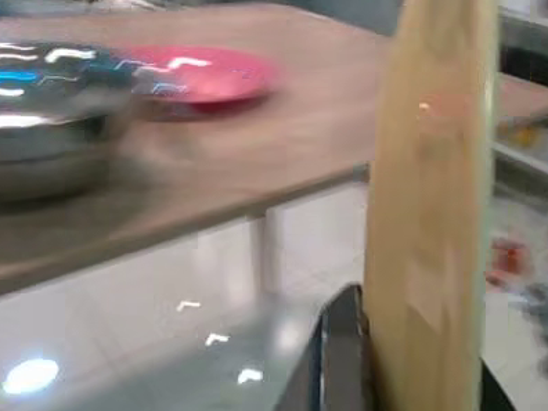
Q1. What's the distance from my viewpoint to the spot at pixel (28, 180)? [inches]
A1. It's 14.2 inches away.

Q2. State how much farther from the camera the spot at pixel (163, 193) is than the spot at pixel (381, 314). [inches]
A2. Around 12.3 inches deeper.

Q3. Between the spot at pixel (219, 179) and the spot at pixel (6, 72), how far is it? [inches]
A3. Around 7.3 inches, point to point.

